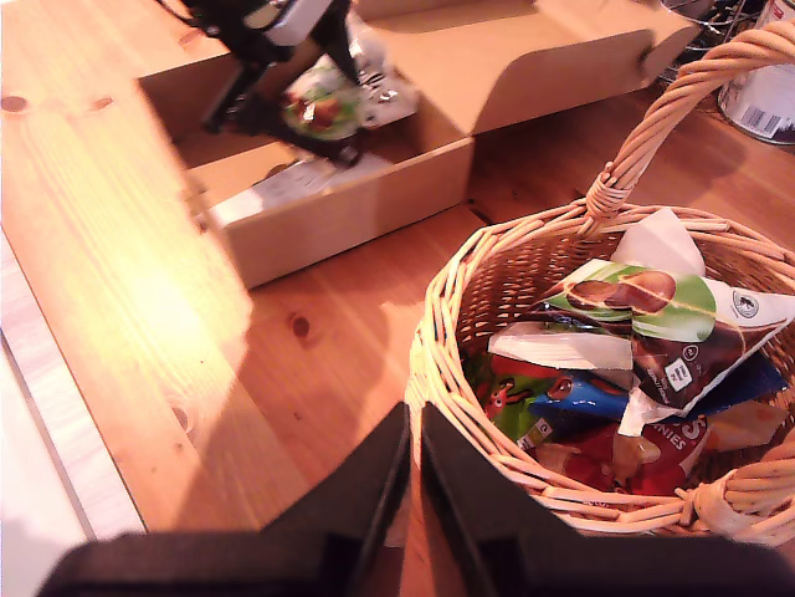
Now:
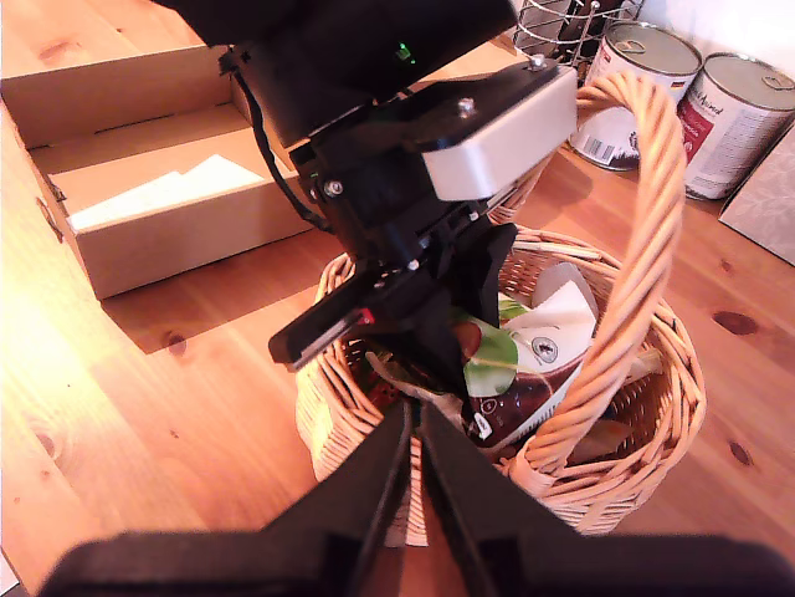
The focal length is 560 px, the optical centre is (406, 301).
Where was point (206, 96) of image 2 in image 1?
hidden
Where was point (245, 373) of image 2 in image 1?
[364, 359]
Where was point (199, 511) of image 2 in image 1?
hidden
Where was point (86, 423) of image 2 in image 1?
[217, 400]
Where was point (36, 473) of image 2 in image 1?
[171, 444]
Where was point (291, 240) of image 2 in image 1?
[411, 225]
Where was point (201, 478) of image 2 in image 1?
[321, 461]
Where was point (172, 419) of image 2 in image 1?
[294, 401]
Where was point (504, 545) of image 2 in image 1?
on the gripper
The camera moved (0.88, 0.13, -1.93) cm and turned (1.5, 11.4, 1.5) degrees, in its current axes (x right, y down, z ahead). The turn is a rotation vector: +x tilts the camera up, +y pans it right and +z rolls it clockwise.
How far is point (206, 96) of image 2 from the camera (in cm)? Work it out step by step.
Match in image 1: hidden, so can't triangulate
Depth ≈ 55.9 cm
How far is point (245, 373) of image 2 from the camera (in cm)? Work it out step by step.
Match in image 1: (364, 359)
Lens distortion: small
Corrected for the turn = (364, 359) rotated by (-1.5, -11.4, -1.5) degrees = (250, 379)
Shift in y = 379 - 373 = 6 px, too small to triangulate
Depth ≈ 39.9 cm
